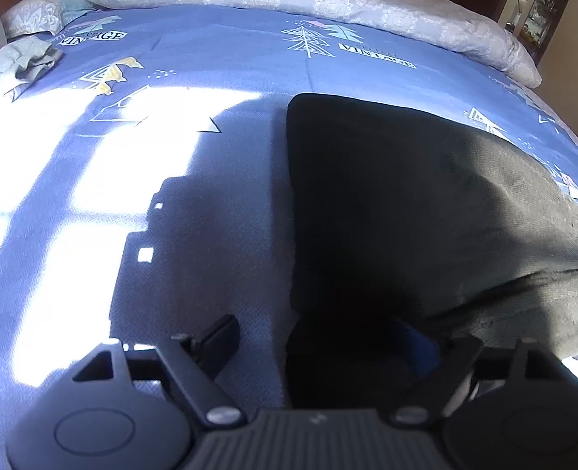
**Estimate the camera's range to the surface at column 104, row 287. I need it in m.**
0.156

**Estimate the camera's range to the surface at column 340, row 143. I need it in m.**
0.194

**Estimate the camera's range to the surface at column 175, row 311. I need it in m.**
0.155

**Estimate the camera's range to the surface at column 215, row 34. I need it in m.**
0.474

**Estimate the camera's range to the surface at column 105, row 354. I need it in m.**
0.084

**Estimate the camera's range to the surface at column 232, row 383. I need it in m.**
0.135

